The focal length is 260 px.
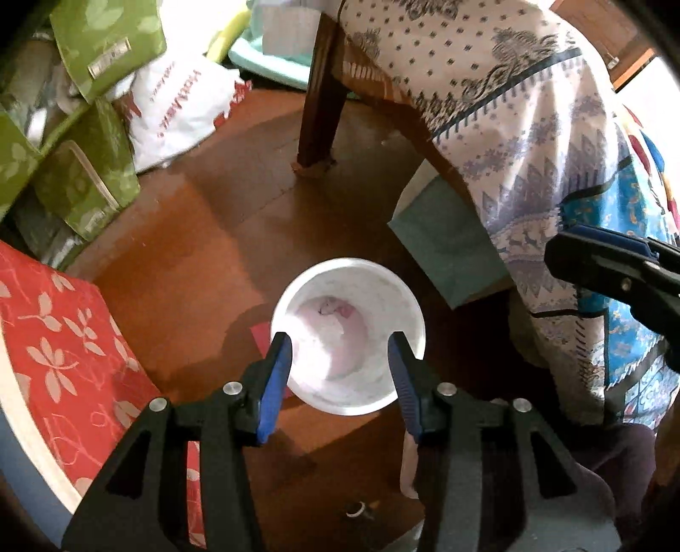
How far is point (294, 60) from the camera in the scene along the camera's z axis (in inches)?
22.50

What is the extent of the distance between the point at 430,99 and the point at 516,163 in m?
0.095

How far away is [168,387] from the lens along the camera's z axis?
1.229 ft

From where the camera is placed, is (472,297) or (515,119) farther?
(472,297)

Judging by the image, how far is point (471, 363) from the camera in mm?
513

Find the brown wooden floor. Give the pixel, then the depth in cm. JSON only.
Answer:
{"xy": [221, 220], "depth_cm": 47.8}

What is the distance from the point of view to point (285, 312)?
0.916ft

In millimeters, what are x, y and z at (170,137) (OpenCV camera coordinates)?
(-381, -306, 434)

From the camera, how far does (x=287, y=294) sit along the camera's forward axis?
28.1 cm

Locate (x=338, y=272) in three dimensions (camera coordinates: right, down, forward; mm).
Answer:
(-2, -2, 319)

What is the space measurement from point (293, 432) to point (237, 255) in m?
0.348

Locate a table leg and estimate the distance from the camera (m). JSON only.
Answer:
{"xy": [316, 115], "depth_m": 0.383}

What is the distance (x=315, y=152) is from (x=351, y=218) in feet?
0.523

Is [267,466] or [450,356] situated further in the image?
[450,356]

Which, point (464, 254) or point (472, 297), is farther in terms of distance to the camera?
point (472, 297)

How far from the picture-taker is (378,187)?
1.906ft

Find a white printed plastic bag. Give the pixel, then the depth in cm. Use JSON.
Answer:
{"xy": [178, 110], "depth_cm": 39.6}

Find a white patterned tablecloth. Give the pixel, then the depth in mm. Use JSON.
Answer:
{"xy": [509, 127], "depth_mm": 141}

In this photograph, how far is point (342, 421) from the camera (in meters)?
0.430

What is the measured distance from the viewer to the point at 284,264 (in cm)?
48.6

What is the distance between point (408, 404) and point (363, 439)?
1.466 feet

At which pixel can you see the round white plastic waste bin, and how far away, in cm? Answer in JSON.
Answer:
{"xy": [349, 336], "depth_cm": 44.4}

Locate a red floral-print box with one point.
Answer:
(63,339)
